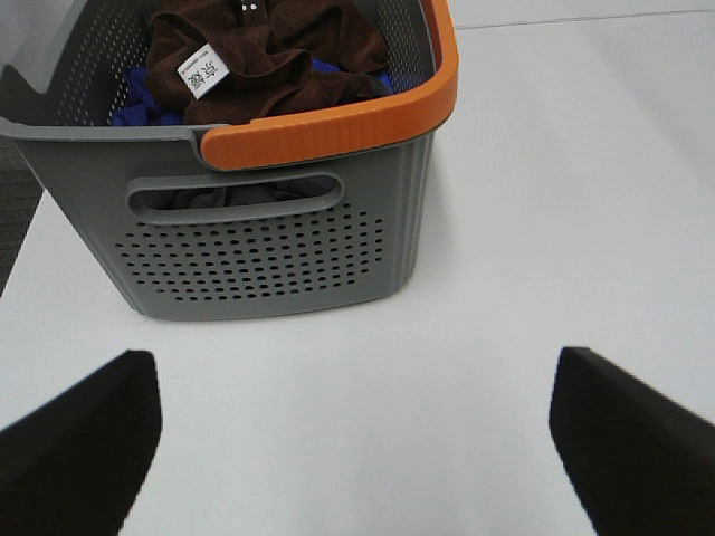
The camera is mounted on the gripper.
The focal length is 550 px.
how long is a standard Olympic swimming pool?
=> An Olympic pool is 50 metres long.
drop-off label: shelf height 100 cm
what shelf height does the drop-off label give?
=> 100 cm
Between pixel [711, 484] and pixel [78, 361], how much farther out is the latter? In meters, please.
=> 0.337 m
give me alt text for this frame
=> A gripper's dark fingertips reach over a white surface toward a basket of crumpled fabric.
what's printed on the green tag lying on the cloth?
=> The tag is white rather than green, and it has dark characters printed on it.
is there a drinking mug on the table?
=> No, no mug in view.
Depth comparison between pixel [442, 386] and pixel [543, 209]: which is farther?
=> pixel [543, 209]
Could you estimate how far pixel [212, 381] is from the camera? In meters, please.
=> 0.396 m
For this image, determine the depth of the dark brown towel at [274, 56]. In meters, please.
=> 0.437 m
